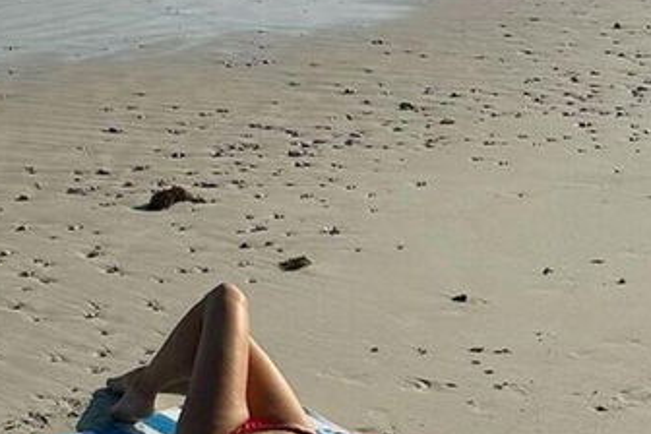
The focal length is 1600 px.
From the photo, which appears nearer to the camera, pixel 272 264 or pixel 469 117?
pixel 272 264

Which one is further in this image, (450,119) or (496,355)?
(450,119)

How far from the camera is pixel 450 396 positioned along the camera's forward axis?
5232 mm

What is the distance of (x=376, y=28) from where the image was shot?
11.1 meters

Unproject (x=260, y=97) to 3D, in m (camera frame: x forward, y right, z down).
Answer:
(9.12, -0.37, -0.68)

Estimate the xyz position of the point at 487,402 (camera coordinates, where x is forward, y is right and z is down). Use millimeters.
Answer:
(5188, 518, 593)

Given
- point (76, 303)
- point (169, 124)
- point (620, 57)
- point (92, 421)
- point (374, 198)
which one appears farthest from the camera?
point (620, 57)

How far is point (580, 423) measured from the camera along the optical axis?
16.4 ft

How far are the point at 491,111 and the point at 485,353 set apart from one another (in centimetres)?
345

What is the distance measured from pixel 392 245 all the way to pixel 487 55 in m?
3.84

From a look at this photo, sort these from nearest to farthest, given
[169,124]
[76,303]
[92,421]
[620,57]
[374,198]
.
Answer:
[92,421]
[76,303]
[374,198]
[169,124]
[620,57]

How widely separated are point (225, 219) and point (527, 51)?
395cm

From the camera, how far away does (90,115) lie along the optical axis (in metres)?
8.71

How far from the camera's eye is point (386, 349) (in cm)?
560

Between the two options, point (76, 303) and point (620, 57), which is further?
point (620, 57)

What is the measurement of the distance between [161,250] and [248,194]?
0.85 m

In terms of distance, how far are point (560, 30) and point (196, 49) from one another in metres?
2.56

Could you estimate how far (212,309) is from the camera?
483 cm

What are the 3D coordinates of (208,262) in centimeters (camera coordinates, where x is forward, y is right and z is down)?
(644, -47, 18)

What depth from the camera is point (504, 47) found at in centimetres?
1044

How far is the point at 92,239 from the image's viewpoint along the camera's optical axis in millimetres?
6696

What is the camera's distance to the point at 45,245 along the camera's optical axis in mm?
6634

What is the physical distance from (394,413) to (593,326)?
1023 millimetres
